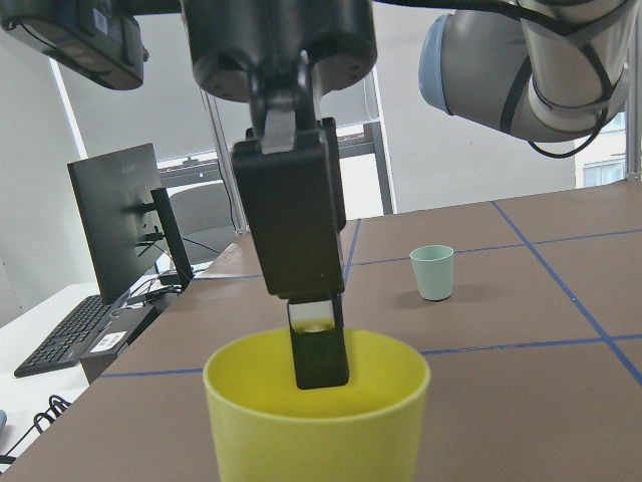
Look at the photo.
the green cup near (433, 261) grip opening - 2.6 inches
the green cup near (433, 261) long side - 4.1 inches
depth at the green cup near (433, 261) - 32.2 inches
